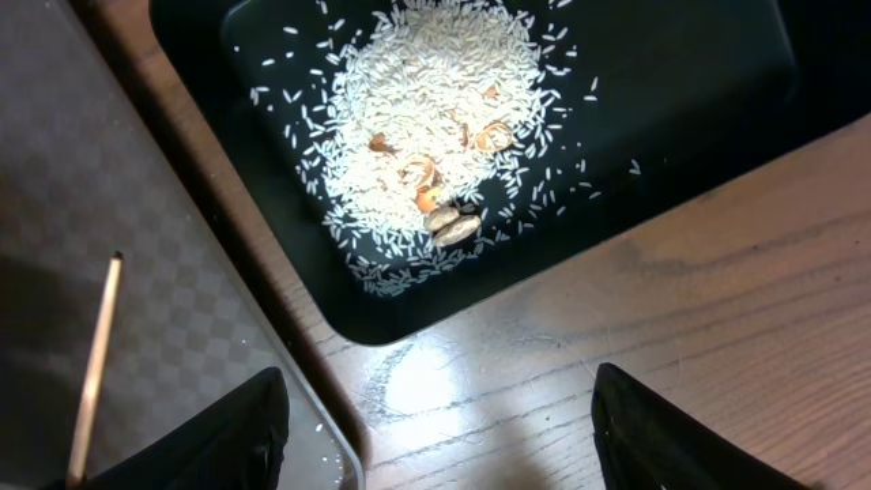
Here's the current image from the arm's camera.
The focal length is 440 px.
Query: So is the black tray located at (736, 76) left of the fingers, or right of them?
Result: Right.
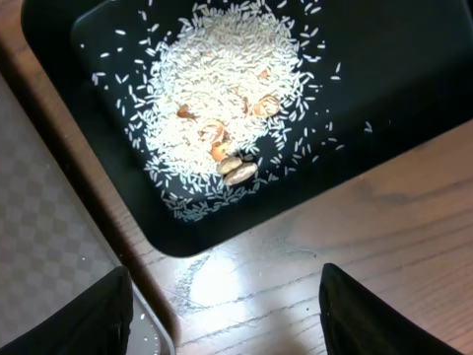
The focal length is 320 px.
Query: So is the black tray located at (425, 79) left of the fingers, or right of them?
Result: Right.
